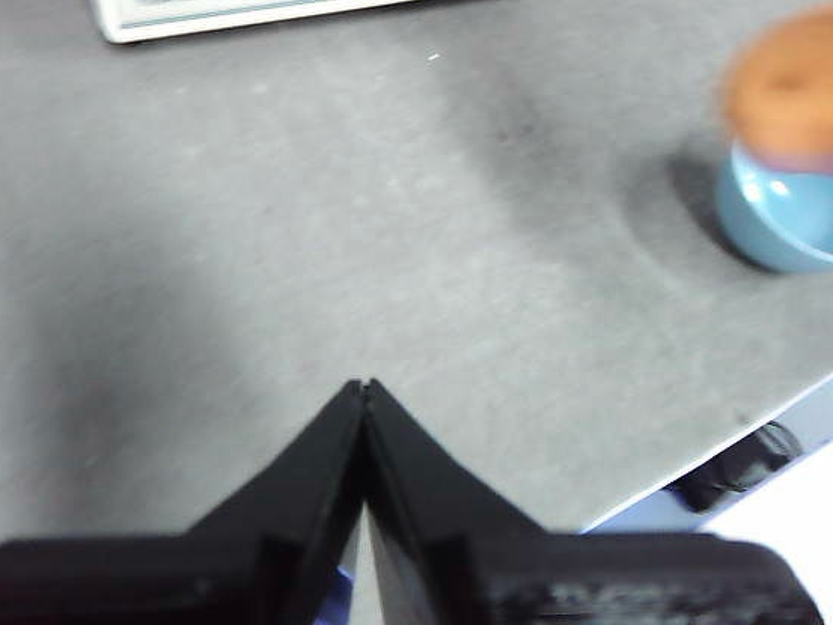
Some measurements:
Prompt: Please say if the blue bowl at [775, 226] is on the left or right of the tool.
Response: right

Prompt: Tool tip moves 23 inches along its heading. Still short of the blue bowl at [775, 226] afterwards? Write 1 for yes and 0 for no.
Response: 0

